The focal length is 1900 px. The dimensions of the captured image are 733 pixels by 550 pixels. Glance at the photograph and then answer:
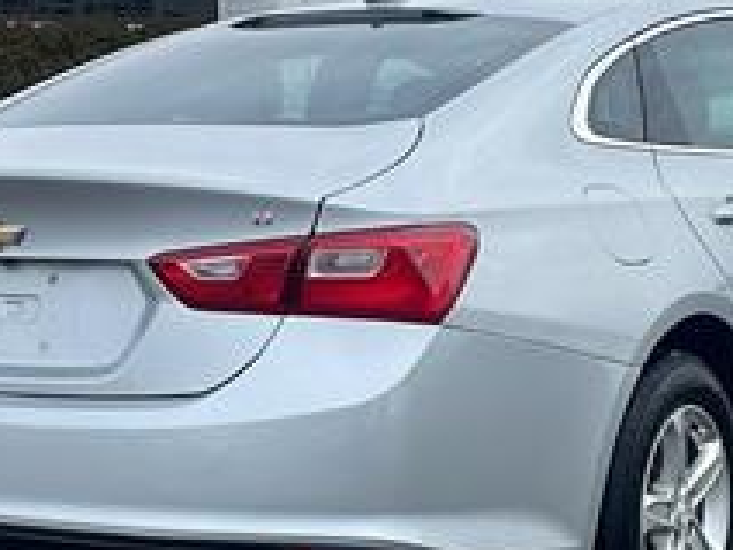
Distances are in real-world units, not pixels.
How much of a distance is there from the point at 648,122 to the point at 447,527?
135 cm

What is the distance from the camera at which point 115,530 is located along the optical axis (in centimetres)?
362

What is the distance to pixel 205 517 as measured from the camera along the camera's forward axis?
357 cm

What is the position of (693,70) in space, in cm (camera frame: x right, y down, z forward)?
(85, -53, 490)

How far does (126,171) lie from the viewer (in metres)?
3.84

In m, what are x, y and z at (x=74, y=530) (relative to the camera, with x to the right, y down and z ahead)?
(-0.56, 0.49, 3.66)

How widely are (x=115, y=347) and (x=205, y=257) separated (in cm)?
26

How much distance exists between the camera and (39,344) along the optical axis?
382cm

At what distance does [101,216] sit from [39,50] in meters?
28.7

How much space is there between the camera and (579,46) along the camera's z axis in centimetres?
453

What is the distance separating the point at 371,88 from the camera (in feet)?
14.4

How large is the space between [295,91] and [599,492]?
1.21 meters

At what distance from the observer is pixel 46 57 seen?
31802mm

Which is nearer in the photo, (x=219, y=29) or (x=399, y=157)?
(x=399, y=157)

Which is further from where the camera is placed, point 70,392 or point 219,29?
point 219,29

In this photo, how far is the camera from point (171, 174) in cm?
380

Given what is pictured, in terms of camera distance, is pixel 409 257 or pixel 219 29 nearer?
pixel 409 257

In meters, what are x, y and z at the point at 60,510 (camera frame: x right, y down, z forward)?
(-0.59, 0.45, 3.68)

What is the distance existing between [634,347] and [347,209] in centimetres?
78

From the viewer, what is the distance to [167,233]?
12.2 ft

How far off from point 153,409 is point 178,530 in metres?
0.24
